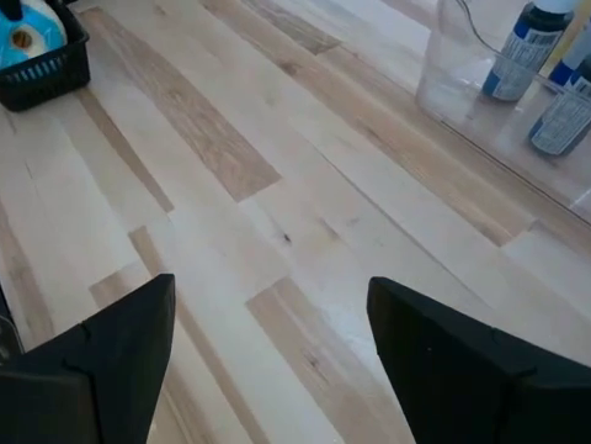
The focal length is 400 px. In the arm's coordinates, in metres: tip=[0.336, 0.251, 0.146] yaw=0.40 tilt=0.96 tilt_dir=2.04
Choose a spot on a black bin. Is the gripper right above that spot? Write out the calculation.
Black bin: pixel (40, 79)
Going straight down, the gripper lands at: (278, 403)
Gap right in the picture ≈ -0.216 m
Gap up in the picture ≈ 0.286 m
Picture right, in the arm's axes = (cos(yaw), sin(yaw)) = (cos(0.40), sin(0.40)) = (0.921, 0.389)
Picture up, in the arm's axes = (-sin(yaw), cos(yaw)) = (-0.389, 0.921)
Move = gap right × picture right + gap up × picture up = -0.216 × (0.921, 0.389) + 0.286 × (-0.389, 0.921) = (-0.310, 0.179) m
Target = tip + move = (0.336, 0.251) + (-0.310, 0.179) = (0.026, 0.430) m
Distance to move = √((-0.310)² + 0.179²) = 0.358 m
Lined up (within 0.02 m)? 0.358 ≥ 0.02, so no
